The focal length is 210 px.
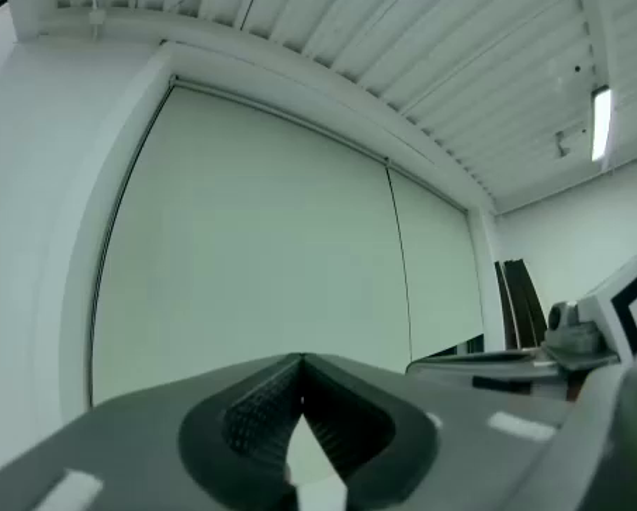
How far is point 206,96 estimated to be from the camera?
37.57 inches

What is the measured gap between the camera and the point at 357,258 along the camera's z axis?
3.953 ft

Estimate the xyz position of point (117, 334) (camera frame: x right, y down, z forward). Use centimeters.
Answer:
(-68.8, 27.9, 52.6)

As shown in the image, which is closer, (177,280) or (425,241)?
(177,280)

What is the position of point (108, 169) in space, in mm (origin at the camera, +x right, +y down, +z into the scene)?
(-714, -298, 500)

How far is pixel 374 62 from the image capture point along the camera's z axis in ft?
3.644

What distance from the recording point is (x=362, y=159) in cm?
151.7

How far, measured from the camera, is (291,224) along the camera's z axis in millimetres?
1033

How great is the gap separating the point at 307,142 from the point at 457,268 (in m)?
1.789

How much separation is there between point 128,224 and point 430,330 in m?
1.859

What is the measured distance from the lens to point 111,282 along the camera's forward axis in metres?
0.557

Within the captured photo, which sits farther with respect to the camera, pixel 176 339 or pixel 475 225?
pixel 475 225

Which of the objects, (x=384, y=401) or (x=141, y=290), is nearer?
(x=384, y=401)

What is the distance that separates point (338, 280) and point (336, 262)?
9.8 centimetres

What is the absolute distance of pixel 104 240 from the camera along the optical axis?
0.569m

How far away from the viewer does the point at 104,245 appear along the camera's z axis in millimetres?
566

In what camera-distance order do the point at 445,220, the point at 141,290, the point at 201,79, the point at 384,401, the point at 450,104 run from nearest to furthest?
the point at 384,401
the point at 141,290
the point at 201,79
the point at 450,104
the point at 445,220

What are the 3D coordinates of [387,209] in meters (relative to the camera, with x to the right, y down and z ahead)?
(0.503, -0.336, 1.496)

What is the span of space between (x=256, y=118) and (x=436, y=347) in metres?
1.963

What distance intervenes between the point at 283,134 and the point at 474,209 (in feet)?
8.464

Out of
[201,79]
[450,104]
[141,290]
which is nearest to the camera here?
[141,290]

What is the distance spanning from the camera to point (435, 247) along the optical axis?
174.5 cm

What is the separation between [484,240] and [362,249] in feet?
6.744
